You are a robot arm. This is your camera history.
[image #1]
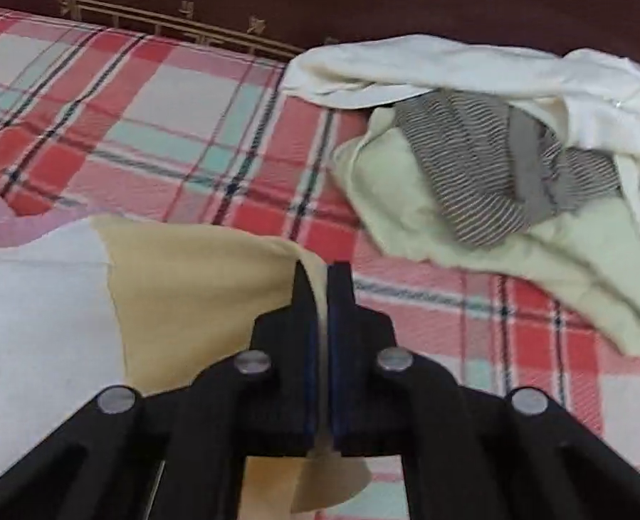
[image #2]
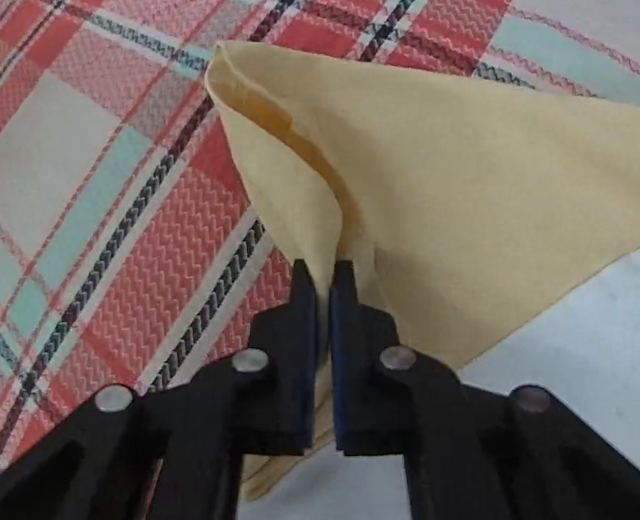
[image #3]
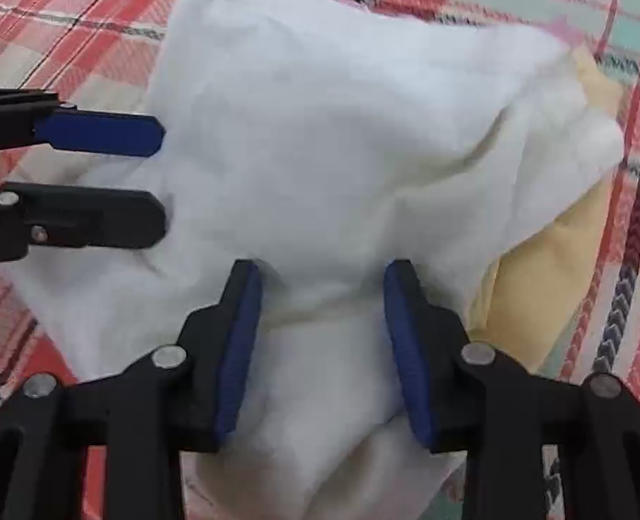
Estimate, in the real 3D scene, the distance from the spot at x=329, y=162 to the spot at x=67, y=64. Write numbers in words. Twenty-five centimetres
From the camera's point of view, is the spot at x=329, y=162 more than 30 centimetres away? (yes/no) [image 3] No
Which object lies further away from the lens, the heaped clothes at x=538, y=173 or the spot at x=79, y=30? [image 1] The spot at x=79, y=30
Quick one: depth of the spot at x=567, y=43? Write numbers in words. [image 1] Thirty-three centimetres
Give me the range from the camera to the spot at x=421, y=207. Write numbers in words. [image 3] Twelve centimetres
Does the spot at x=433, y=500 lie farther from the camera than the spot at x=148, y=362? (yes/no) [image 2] No
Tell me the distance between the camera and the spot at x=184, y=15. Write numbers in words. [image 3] Sixteen centimetres
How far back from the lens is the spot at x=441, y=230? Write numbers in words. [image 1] Twenty-eight centimetres
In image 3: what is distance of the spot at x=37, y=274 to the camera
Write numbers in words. Sixteen centimetres
